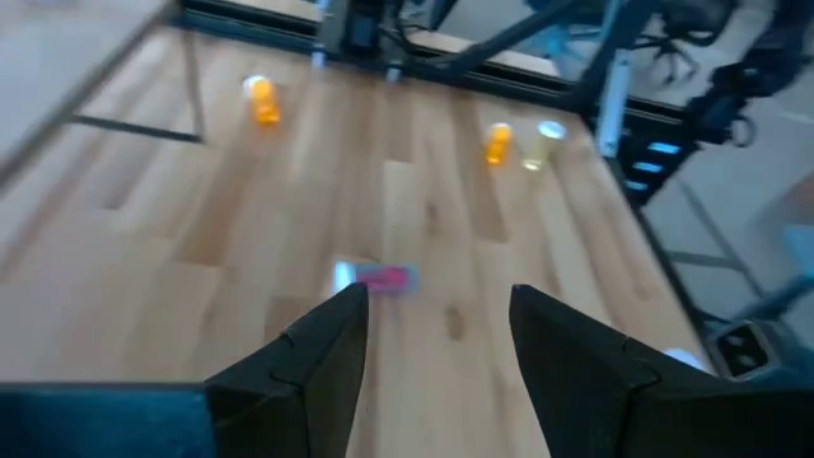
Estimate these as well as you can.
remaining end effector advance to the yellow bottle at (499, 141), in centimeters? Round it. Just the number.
44

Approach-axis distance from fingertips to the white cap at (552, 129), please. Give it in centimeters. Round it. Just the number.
41

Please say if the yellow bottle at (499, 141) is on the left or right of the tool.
right

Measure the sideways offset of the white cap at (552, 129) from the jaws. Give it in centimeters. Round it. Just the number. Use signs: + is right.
16

